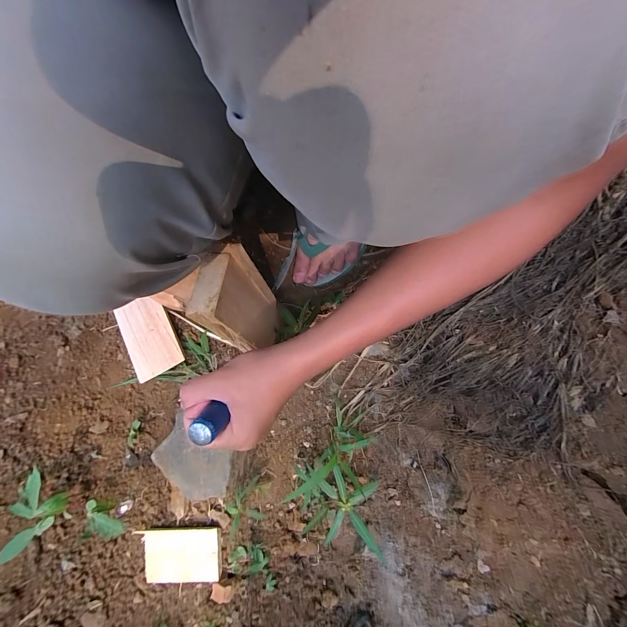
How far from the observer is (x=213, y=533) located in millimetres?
404

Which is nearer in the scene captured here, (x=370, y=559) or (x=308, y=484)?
(x=308, y=484)

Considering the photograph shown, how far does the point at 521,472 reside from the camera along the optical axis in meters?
0.325

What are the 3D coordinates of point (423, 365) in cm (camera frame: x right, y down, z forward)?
(15.3, 7.2, 40.0)

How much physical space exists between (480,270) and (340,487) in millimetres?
308

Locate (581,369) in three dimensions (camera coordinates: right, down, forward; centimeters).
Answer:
(29.9, 6.2, 32.4)

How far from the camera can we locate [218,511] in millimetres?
414

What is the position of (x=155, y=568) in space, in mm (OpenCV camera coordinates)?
(-219, 353, 401)

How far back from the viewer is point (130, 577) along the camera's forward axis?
40.9 centimetres

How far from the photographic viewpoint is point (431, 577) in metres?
0.357

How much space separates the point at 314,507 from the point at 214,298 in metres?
0.337

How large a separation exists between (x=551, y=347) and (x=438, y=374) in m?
0.128

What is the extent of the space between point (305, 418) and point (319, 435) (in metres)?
0.032

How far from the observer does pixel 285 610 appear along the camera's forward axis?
395 mm

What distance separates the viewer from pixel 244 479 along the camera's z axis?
16.82 inches

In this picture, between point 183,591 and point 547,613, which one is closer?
point 547,613

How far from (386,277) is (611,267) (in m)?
0.278

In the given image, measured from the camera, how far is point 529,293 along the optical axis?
1.192ft

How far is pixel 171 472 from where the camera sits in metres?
0.379

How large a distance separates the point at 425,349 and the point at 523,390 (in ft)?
0.384
